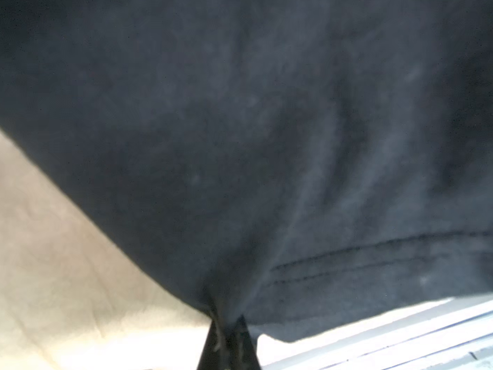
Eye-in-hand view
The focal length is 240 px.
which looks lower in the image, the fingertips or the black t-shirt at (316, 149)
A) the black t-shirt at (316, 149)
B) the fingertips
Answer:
B
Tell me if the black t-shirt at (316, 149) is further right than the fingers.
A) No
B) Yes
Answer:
B
